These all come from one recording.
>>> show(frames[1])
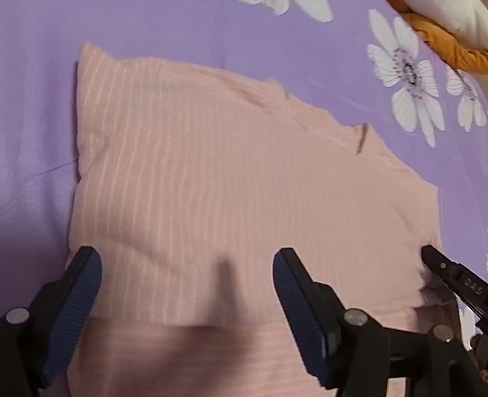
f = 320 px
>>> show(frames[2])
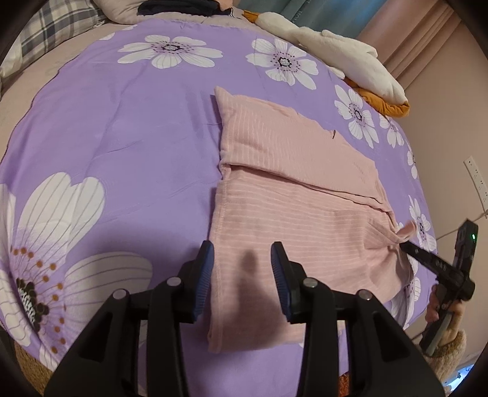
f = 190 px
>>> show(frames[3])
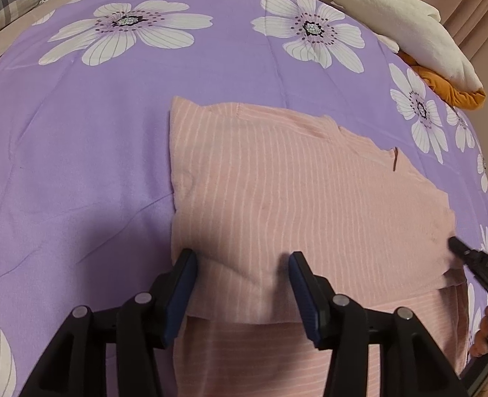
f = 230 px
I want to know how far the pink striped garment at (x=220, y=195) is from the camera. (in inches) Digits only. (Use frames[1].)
6.6
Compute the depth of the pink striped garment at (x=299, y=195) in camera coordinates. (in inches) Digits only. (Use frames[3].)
5.7
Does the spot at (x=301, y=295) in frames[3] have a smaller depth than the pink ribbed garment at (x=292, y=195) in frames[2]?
yes
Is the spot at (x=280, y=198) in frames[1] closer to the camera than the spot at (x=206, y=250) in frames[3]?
no
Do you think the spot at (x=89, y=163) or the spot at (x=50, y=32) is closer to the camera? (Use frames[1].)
spot at (x=89, y=163)
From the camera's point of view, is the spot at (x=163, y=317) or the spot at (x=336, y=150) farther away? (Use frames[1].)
spot at (x=336, y=150)
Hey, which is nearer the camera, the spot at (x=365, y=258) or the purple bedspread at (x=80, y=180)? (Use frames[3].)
purple bedspread at (x=80, y=180)
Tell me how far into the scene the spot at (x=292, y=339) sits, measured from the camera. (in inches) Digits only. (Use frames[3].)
4.2
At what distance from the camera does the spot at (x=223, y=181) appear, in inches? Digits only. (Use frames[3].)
4.8
